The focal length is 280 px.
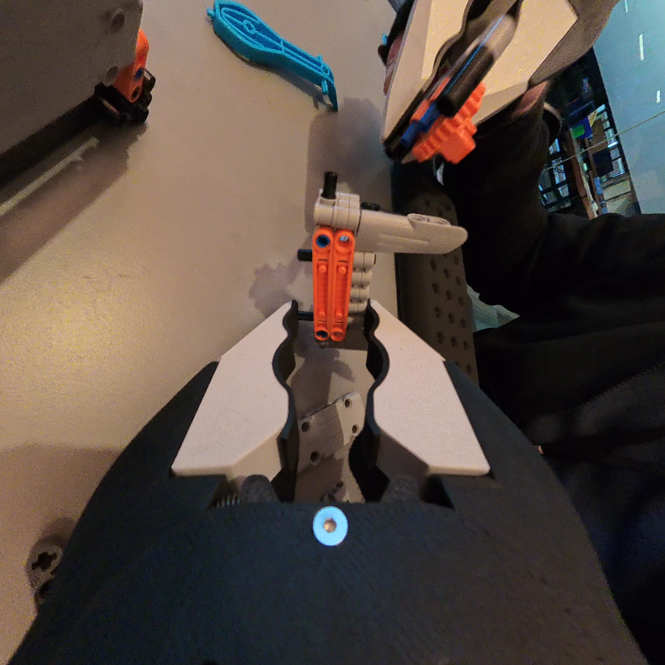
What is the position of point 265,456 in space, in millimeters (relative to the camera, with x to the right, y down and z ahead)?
(-16, 30, 67)

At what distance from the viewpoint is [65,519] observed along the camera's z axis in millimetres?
87

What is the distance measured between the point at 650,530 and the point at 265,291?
1.055ft

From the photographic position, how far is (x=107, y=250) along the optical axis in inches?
4.22

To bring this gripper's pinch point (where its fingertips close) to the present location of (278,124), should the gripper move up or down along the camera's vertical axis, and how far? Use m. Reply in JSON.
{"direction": "up", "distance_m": 0.117}

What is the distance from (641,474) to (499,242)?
249mm

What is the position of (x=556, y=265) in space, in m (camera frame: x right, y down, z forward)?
(0.268, -0.081, 0.333)

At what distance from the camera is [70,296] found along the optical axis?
3.85 inches

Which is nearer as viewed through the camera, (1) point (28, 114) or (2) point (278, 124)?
(1) point (28, 114)

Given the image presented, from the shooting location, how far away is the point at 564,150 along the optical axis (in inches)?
92.22

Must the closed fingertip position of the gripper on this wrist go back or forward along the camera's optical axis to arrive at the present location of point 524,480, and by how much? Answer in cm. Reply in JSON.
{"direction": "back", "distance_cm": 9.2}

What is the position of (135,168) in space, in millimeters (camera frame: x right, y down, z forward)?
(-84, -70, 119)

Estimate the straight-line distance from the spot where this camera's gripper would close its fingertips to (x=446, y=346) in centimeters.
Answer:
12.5

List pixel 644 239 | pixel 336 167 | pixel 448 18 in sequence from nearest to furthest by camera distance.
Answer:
pixel 448 18 → pixel 336 167 → pixel 644 239

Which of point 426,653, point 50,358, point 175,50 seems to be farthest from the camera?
point 175,50

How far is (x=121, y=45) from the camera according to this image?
0.268 ft

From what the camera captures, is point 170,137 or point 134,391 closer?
point 134,391

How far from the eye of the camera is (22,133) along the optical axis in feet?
0.234

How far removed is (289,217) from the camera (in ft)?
0.559

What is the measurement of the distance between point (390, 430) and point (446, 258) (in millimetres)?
232

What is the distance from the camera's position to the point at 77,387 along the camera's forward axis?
0.095 meters

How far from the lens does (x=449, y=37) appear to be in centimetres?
11.7

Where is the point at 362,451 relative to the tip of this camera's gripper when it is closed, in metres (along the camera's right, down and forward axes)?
(0.019, 0.090, 0.022)

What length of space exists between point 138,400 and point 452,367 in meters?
0.114

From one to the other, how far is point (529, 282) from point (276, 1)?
0.370 meters

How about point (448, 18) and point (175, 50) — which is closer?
point (448, 18)

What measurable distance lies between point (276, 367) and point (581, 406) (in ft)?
0.953
